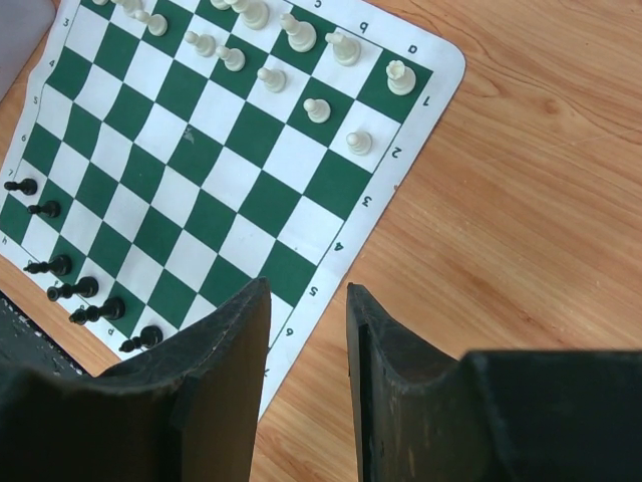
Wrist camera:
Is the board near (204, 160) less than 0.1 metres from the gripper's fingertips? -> no
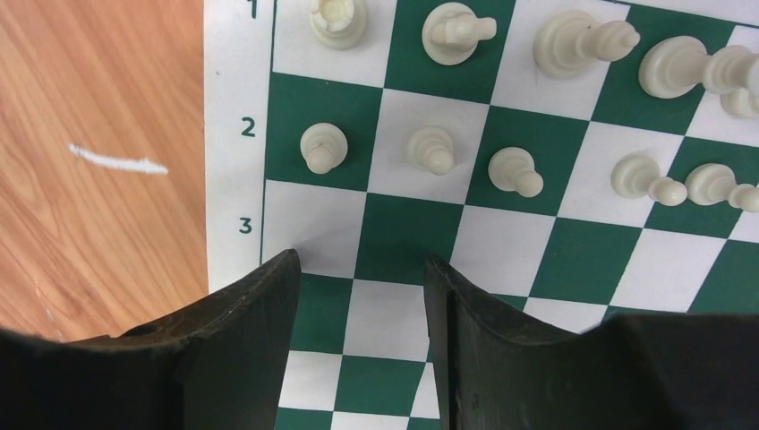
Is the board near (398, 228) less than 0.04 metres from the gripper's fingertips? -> yes
